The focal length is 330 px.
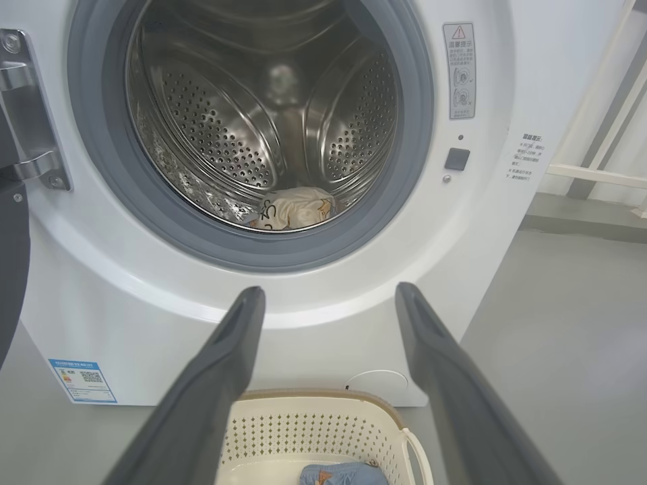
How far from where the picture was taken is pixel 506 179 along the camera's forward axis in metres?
0.318

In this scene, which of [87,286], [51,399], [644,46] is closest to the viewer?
[87,286]

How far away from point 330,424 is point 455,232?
311 mm

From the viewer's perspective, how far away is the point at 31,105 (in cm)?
26.7

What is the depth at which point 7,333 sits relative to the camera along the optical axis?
10.96 inches

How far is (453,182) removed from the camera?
1.097 feet

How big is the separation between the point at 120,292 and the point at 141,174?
0.133m

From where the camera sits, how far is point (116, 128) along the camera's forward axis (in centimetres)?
31.1

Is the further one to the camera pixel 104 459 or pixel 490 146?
pixel 104 459

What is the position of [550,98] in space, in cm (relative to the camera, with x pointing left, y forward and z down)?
(-20.2, 27.4, -12.9)

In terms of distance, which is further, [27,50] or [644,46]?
[644,46]

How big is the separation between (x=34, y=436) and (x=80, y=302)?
0.281 meters

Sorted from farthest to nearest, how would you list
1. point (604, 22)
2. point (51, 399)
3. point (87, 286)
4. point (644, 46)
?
point (644, 46) → point (51, 399) → point (87, 286) → point (604, 22)

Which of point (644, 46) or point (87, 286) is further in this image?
point (644, 46)

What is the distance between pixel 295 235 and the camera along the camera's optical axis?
0.407 meters

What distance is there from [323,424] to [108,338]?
299 millimetres

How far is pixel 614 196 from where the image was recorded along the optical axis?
54.05 inches

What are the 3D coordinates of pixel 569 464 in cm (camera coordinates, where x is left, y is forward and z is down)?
(-38.7, 48.6, 35.1)

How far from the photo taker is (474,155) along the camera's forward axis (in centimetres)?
31.9

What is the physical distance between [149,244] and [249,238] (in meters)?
0.109

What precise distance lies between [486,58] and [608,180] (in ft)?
4.512

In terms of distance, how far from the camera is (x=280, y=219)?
540mm

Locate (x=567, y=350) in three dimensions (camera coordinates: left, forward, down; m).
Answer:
(-0.536, 0.686, 0.239)
